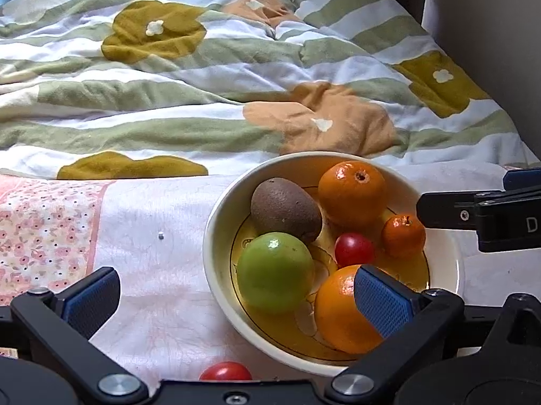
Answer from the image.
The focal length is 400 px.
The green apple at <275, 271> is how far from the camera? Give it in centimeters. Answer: 24.7 centimeters.
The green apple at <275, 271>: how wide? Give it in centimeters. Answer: 5.2 centimeters.
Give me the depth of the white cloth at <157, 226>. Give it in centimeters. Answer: 33.3 centimeters.
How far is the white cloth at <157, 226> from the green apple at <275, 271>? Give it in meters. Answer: 0.128 meters.
